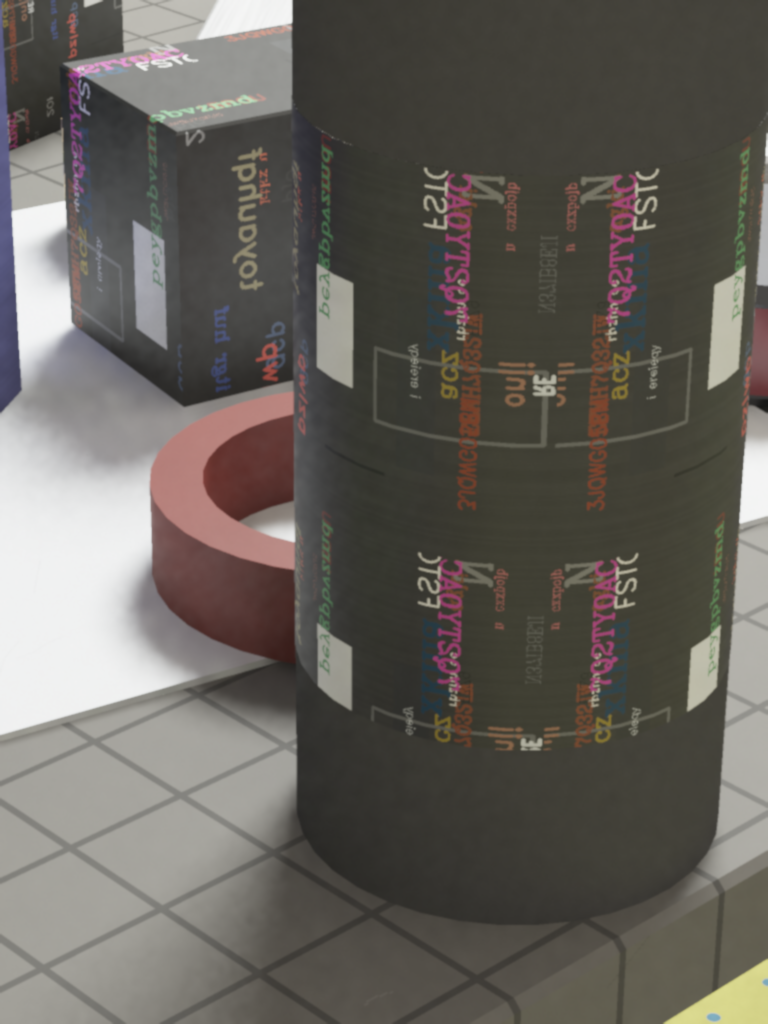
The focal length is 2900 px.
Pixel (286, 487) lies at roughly 72 centimetres from the camera.
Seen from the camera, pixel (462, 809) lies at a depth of 56 centimetres.
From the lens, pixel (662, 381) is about 52 centimetres away.
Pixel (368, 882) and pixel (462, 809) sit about 3 centimetres from each other.
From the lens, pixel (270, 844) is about 59 centimetres away.
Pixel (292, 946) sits 56 centimetres from the camera.
